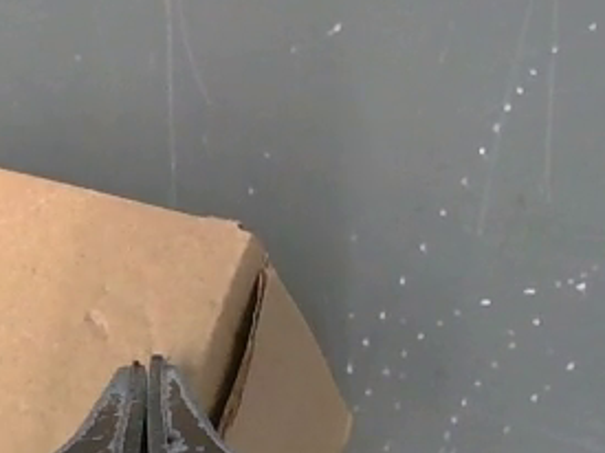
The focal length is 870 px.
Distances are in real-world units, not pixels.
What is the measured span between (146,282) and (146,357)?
1.5 cm

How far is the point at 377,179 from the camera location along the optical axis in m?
0.35

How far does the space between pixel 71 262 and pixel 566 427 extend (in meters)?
0.21

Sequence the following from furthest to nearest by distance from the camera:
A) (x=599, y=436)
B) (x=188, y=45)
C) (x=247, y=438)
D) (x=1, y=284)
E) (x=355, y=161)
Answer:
(x=188, y=45) > (x=355, y=161) > (x=599, y=436) > (x=247, y=438) > (x=1, y=284)

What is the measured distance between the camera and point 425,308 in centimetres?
33.5

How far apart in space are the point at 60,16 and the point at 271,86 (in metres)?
0.11

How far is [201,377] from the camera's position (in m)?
0.15

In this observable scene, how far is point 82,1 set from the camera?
0.40m

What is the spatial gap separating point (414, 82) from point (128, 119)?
0.403 feet

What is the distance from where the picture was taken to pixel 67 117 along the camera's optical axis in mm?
384

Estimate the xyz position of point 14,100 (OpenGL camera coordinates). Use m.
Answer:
(-0.135, 0.059, -0.392)

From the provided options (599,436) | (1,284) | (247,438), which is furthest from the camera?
(599,436)

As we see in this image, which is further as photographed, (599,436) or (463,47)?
(463,47)

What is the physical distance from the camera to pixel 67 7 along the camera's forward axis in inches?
15.75

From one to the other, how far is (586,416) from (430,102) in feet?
0.43

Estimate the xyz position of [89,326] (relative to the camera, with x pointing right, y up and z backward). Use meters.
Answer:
(-0.040, -0.019, -0.159)

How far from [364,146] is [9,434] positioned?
23.1 cm

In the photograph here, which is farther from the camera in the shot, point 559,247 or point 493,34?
point 493,34

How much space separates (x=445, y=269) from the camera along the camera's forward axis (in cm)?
33.8

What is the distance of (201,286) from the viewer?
0.16 m

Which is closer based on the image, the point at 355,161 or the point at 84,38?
the point at 355,161

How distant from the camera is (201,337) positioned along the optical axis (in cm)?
15.6

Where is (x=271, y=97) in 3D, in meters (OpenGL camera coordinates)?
(-0.014, 0.054, -0.369)
